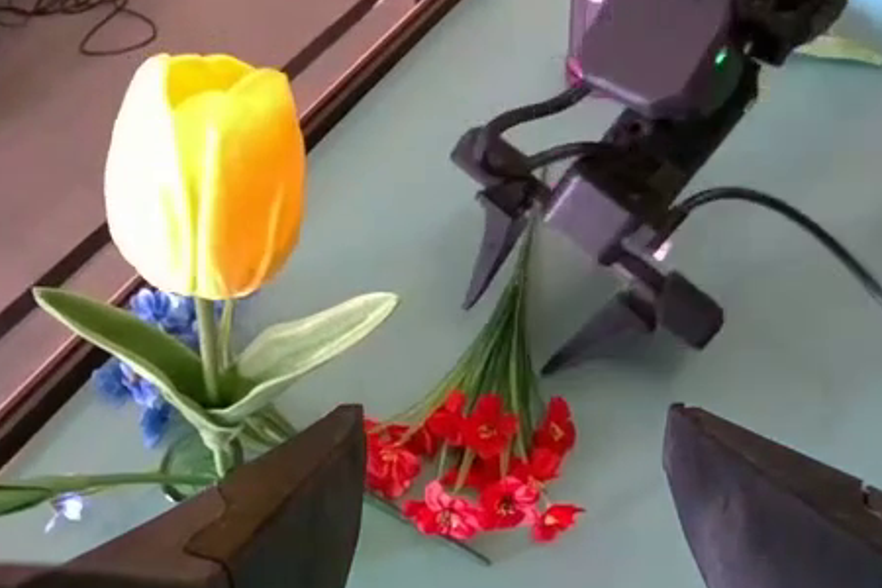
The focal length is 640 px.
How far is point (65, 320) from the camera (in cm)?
14.6
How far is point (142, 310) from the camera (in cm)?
41.4
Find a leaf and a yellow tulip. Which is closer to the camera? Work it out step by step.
Leaf: at (293, 345), depth ~ 17.7 cm
Yellow tulip: at (206, 149), depth ~ 10.1 cm
Compare the depths: 10.1 < 17.7
Closer: yellow tulip
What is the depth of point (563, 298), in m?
0.442
